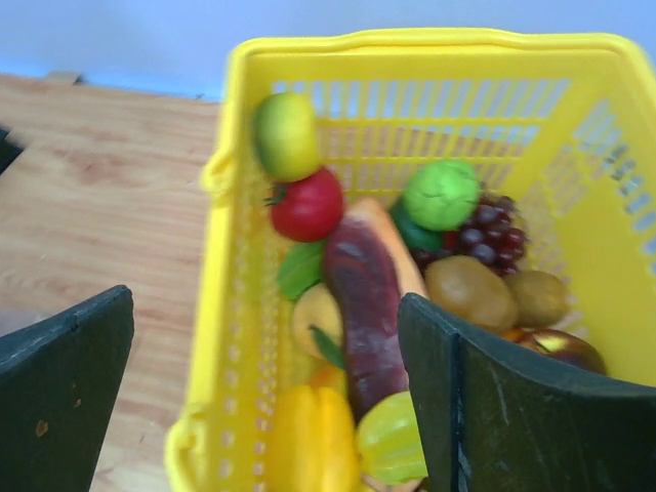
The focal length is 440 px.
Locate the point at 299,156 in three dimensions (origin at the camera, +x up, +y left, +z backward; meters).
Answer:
(0.073, 0.024, -0.358)

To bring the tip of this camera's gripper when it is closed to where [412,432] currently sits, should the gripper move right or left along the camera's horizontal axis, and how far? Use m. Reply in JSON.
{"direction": "right", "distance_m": 0.079}

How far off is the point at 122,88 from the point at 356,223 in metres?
0.47

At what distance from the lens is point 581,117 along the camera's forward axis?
39.4 cm

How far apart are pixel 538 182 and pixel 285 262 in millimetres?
265

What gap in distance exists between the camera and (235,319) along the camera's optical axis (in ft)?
0.92

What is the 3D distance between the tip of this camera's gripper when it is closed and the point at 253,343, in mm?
198

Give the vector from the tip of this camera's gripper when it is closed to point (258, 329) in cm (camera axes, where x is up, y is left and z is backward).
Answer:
(-5.1, 3.5, -20.9)

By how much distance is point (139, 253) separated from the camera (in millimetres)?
516

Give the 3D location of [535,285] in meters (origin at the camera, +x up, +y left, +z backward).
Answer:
(-0.034, -0.178, -0.400)

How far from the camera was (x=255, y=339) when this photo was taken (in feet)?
1.12

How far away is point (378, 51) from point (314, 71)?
5.3cm

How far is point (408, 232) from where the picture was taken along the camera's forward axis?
1.524 feet

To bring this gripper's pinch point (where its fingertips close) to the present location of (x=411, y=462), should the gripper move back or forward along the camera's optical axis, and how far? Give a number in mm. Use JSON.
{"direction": "forward", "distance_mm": 161}

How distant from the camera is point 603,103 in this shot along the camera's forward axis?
372 millimetres

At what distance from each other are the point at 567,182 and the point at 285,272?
0.28 meters

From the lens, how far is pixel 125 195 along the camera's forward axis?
556 millimetres

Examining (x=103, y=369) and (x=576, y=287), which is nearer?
(x=103, y=369)

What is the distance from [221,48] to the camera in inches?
23.24

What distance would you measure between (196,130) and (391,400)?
0.47m

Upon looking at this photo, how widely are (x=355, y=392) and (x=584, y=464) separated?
31.2 cm

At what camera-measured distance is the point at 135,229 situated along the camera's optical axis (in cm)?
53.3

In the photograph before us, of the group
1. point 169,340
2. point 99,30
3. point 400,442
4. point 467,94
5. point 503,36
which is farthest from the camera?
point 99,30

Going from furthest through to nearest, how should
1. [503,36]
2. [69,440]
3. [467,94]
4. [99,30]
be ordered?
1. [99,30]
2. [467,94]
3. [503,36]
4. [69,440]

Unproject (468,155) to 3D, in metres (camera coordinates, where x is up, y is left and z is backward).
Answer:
(0.091, -0.139, -0.455)

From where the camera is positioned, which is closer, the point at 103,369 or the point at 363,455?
the point at 103,369

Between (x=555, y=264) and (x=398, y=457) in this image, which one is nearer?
(x=398, y=457)
